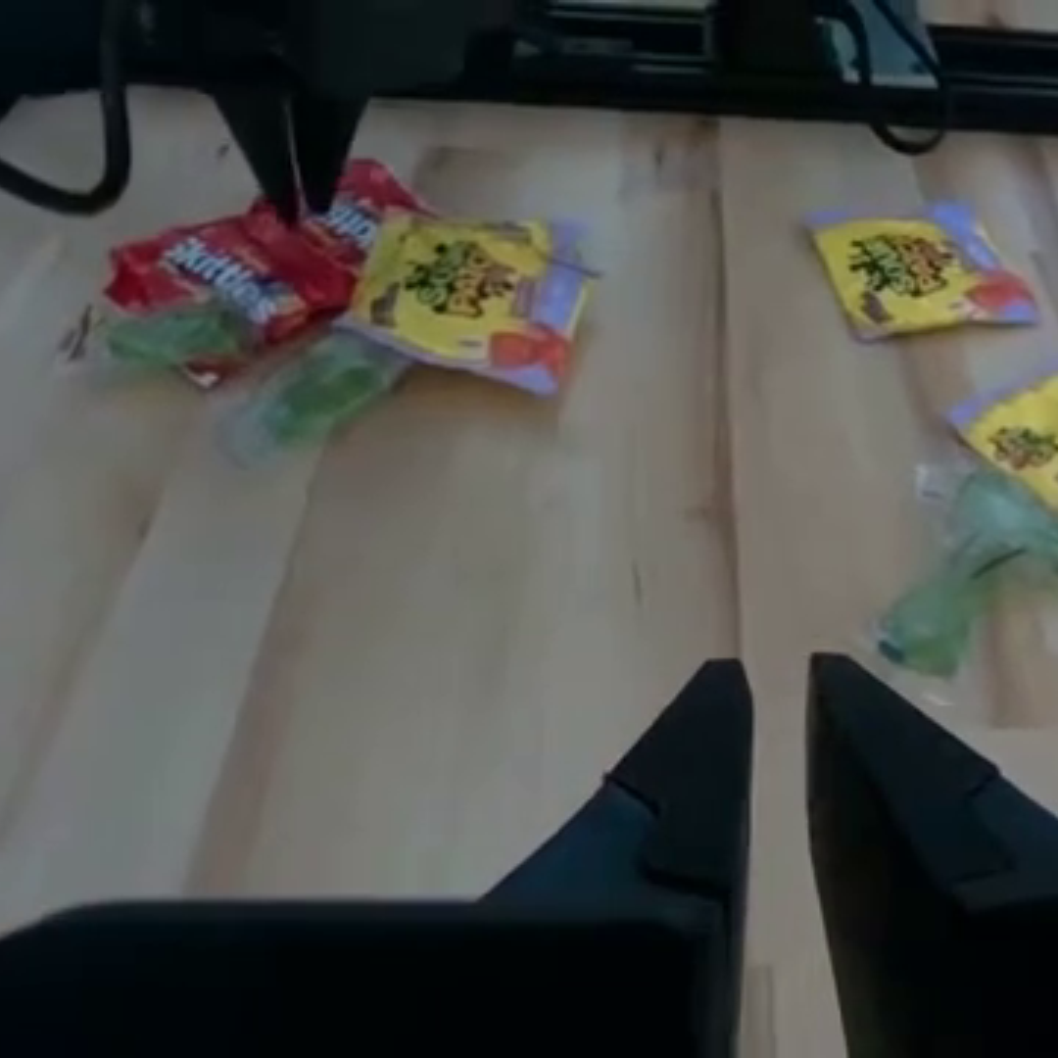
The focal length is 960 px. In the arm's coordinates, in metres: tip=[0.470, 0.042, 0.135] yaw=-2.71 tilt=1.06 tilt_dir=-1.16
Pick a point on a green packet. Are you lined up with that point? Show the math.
Green packet: at (336, 380)
Spot straight below the gripper: (689, 1018)
Gap right in the image ~ -0.121 m
Gap up in the image ~ 0.203 m
Image right, in the arm's axes = (cos(yaw), sin(yaw)) = (cos(-2.71), sin(-2.71)) = (-0.908, -0.418)
Image up, in the arm's axes = (-sin(yaw), cos(yaw)) = (0.418, -0.908)
Move = gap right * image right + gap up * image up = -0.121 * (-0.908, -0.418) + 0.203 * (0.418, -0.908) = (0.195, -0.134) m
Goal = tip + move = (0.470, 0.042) + (0.195, -0.134) = (0.665, -0.092) m
Length of the move = sqrt(0.195**2 + (-0.134)**2) = 0.237 m
Lined up (within 0.02 m)? 0.237 >= 0.02, so no
